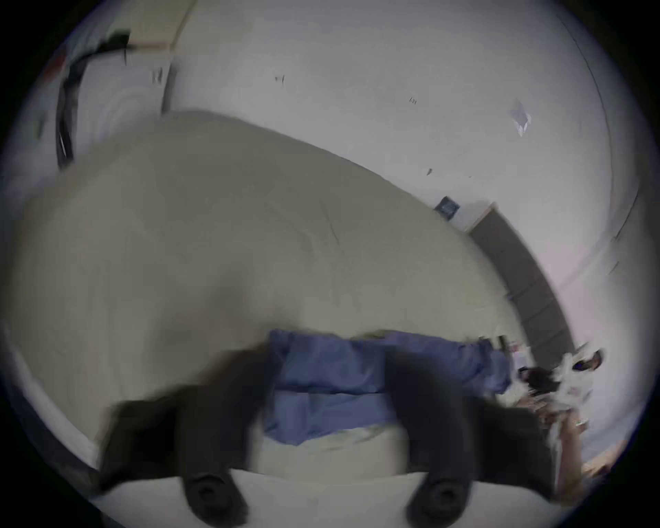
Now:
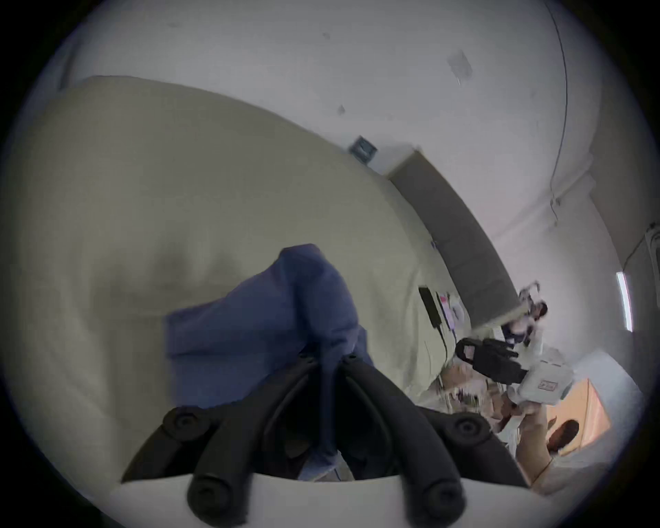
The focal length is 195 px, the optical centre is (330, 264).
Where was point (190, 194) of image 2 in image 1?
[363, 248]
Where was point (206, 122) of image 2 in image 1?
[342, 182]
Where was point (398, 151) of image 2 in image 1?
[477, 208]
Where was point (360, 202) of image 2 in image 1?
[456, 260]
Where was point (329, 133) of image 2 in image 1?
[421, 193]
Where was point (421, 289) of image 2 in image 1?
[500, 335]
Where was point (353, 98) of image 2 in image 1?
[441, 161]
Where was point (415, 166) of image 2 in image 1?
[491, 222]
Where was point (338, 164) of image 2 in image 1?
[434, 225]
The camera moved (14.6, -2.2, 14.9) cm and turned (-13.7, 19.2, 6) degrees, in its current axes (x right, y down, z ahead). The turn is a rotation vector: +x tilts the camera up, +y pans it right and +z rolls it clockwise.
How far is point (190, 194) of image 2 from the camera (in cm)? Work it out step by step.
In image 1: (363, 248)
Lens distortion: too large to triangulate
Depth by eye ≈ 24.3 cm
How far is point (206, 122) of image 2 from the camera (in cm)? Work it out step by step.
In image 1: (342, 182)
Lens distortion: too large to triangulate
Depth by eye ≈ 35.6 cm
